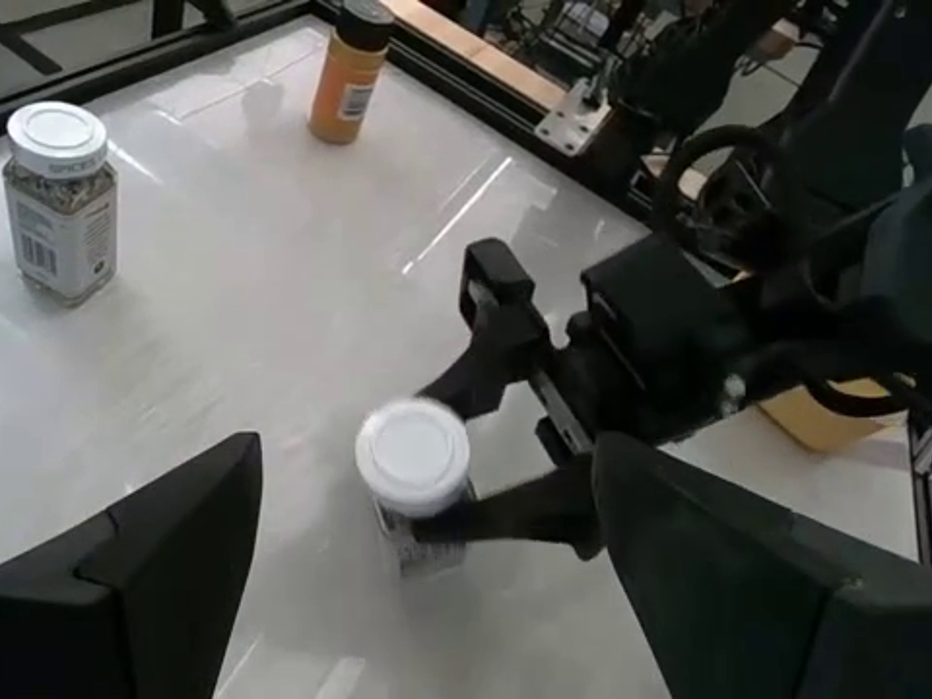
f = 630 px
### Suppose a grasp at the current spot misses the white-capped jar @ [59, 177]. Seen from the camera, which side of the white-capped jar did the empty grasp land on, right or left?
right

### If this photo were flipped top to bottom, which half would the white-capped jar appear in, left or right?
left

